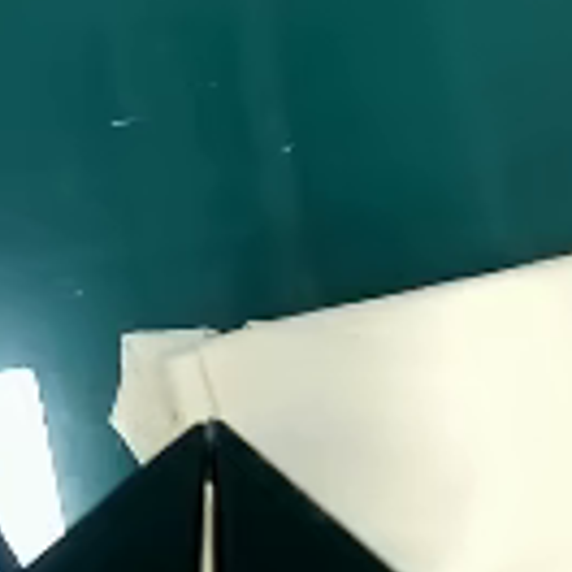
Find the depth of point (496, 218). I need it in cm.
Answer: 48.0 cm
How far away from the viewer does point (565, 353) sit, in cm?
Answer: 45.8 cm
How far does point (75, 292) lie from the point of view of this shot, in cm?
Answer: 45.2 cm
What's the depth to point (439, 435), in cm?
Answer: 44.2 cm
Is distance camera to point (370, 530) smaller than 20 cm?
Answer: no
camera to point (2, 201) distance pls
I need it in cm.
Answer: 45.6 cm
What depth would a depth sensor at the camera report for point (353, 6), in cm?
Answer: 49.0 cm
